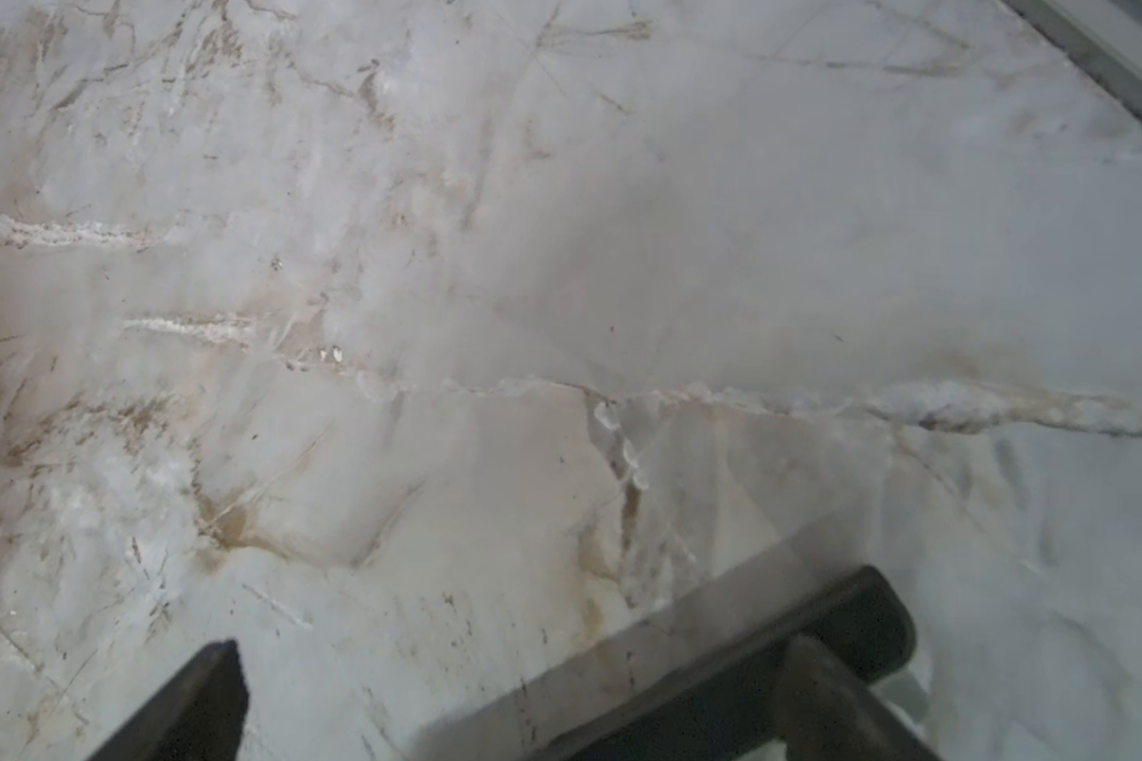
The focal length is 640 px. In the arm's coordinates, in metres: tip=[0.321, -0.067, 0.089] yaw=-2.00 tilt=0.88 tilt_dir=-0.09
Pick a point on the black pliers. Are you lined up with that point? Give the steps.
Black pliers: at (650, 716)
Spot straight below the gripper: (625, 631)
Error right in the image ≈ 0.009 m
Error up in the image ≈ -0.013 m
Image right, in the arm's axes = (cos(yaw), sin(yaw)) = (cos(-2.00), sin(-2.00)) = (-0.416, -0.909)
Image up, in the arm's axes = (-sin(yaw), cos(yaw)) = (0.909, -0.416)
Move = error right × image right + error up × image up = 0.009 × (-0.416, -0.909) + (-0.013) × (0.909, -0.416) = (-0.016, -0.003) m
Target = tip + move = (0.321, -0.067) + (-0.016, -0.003) = (0.305, -0.070) m
Length of the move = √((-0.016)² + (-0.003)²) = 0.016 m
Lined up (within 0.02 m)? 0.016 < 0.02, so yes
